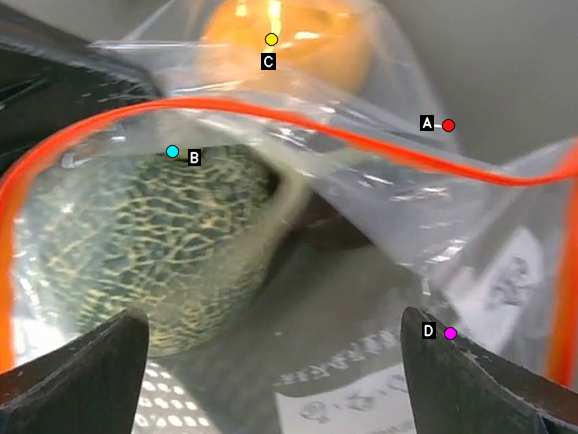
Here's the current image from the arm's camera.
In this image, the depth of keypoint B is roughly 186 mm.
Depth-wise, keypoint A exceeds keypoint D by 122 mm.
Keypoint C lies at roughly 211 mm from the camera.
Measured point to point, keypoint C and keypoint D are 142 mm apart.
